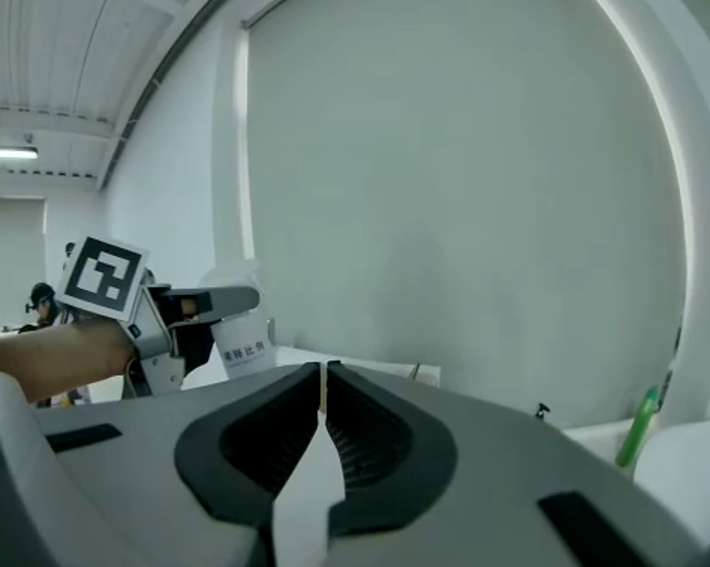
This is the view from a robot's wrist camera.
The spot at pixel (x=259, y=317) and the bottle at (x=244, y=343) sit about 34 millimeters from each other.
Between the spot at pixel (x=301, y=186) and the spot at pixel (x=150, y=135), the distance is 1583 millimeters.
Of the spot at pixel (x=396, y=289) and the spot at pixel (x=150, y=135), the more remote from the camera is the spot at pixel (x=150, y=135).
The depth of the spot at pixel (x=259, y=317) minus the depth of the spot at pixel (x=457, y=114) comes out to -268 millimeters.
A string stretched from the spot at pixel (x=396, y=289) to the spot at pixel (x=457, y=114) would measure 553 millimeters.
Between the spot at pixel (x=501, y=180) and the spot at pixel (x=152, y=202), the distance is 1859 millimeters.
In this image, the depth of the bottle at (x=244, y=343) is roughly 235 millimeters.
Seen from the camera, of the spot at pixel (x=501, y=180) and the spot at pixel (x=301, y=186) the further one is the spot at pixel (x=301, y=186).
